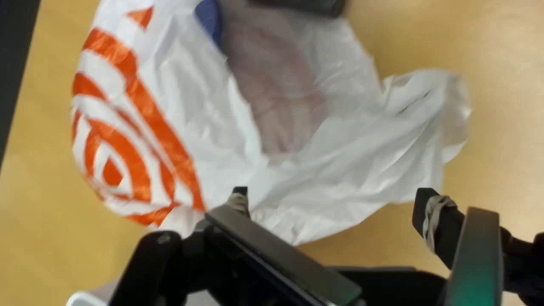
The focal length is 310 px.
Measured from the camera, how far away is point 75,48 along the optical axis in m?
0.526

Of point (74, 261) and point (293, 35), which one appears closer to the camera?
point (293, 35)

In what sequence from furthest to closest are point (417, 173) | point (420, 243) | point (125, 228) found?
point (125, 228) > point (420, 243) > point (417, 173)

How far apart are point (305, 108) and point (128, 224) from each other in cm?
34.5

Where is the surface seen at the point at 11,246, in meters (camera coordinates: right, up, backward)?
(-0.510, -0.179, -0.609)

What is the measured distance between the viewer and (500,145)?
1.030 ft

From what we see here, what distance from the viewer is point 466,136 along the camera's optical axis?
32.1 cm

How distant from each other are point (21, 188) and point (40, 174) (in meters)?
0.064

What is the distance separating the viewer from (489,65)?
0.313m

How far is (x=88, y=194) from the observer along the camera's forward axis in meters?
0.529

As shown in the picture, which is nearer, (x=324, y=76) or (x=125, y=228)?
(x=324, y=76)

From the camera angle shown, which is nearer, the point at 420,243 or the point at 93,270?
the point at 420,243

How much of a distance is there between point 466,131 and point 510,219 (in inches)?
3.84

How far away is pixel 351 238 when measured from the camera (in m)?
0.372

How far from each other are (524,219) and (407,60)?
199mm

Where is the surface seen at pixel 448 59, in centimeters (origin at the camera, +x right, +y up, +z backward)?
(18.3, 10.0, -32.6)

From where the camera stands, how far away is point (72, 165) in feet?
1.773

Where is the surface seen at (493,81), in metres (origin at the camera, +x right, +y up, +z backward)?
(0.220, 0.073, -0.313)

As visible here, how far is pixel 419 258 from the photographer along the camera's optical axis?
13.63 inches

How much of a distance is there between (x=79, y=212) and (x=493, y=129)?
612mm

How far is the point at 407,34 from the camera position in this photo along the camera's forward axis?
33.8 centimetres

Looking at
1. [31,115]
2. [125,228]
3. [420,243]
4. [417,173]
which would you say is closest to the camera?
[417,173]

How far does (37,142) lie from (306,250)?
0.527m
